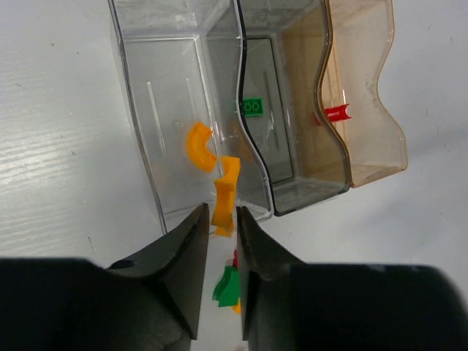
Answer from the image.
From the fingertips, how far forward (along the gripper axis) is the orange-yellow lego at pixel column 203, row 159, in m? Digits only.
0.084
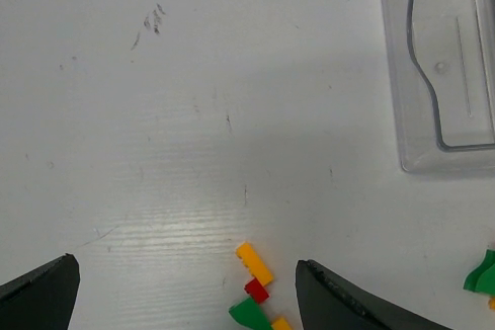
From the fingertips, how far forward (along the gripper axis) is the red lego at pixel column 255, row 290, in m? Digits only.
0.055
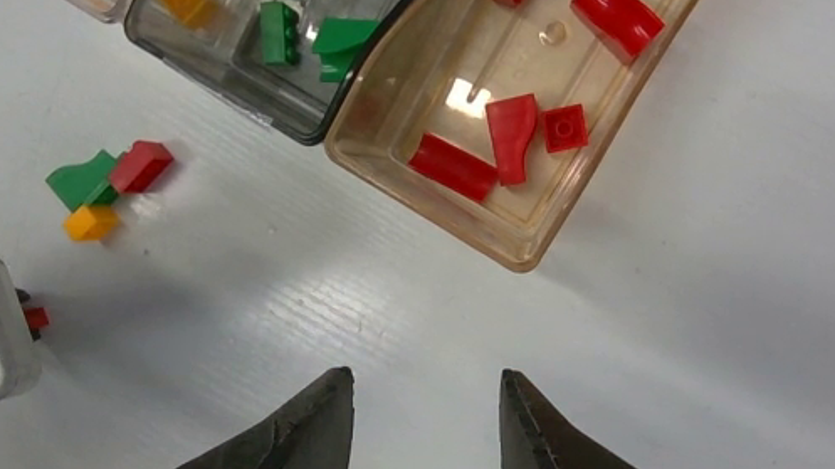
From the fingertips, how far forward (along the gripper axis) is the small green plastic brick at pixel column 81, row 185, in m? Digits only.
0.141
